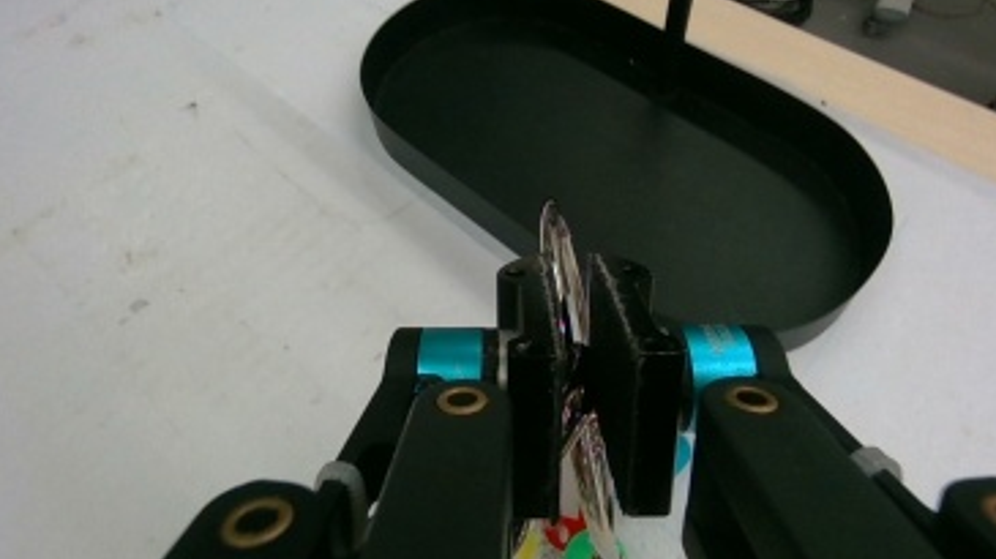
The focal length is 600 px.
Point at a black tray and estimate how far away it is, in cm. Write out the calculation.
Pixel: (541, 99)
Opposite edges: (377, 35), (865, 279)
Span in pixels = sqrt((865 - 377)^2 + (279 - 35)^2) = 546 px
Real span ≈ 29.8 cm
Depth = focal length * real span / span in pixels = 600 * 29.8 / 546 = 32.7 cm
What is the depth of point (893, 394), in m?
0.253
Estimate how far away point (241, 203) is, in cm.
32.4
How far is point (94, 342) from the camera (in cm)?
28.3
